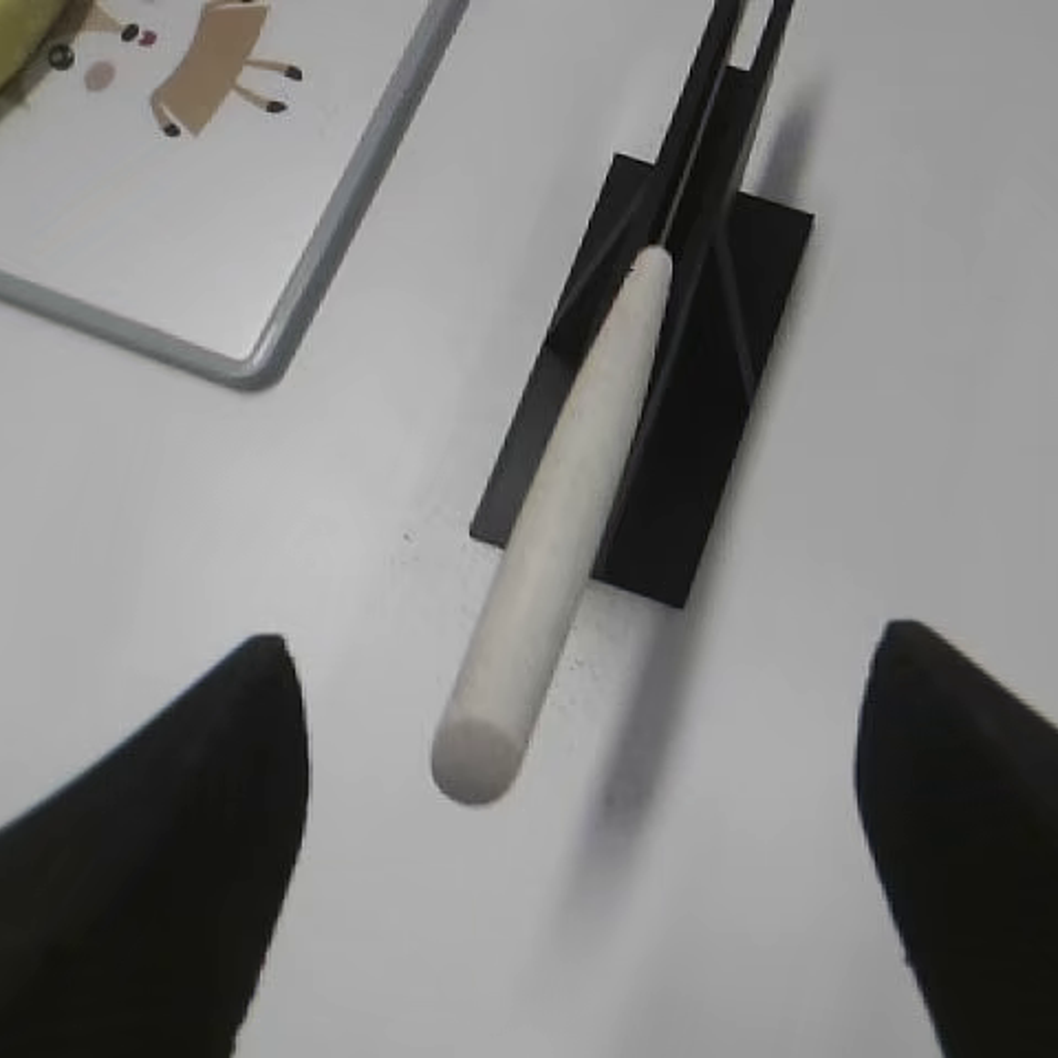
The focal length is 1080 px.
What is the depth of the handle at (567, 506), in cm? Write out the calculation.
True size: about 13.0 cm
Edge pixels: (459, 801), (663, 249)
Size in the image = sqrt((663 - 459)^2 + (801 - 249)^2) = 588 px
Distance from the camera = focal length * true size / size in the image = 1080 * 13.0 / 588 = 23.9 cm
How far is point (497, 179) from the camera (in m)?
0.410
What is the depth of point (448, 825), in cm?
35.2
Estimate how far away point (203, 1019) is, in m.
0.093
